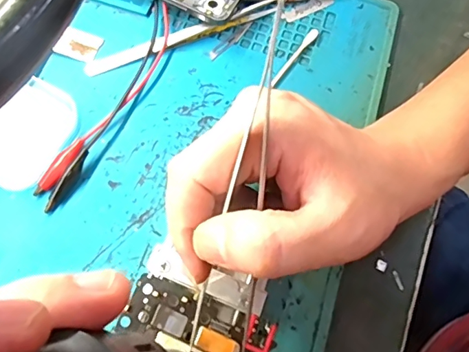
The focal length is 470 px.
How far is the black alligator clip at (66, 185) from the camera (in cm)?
26.7
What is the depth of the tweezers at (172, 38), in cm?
30.9
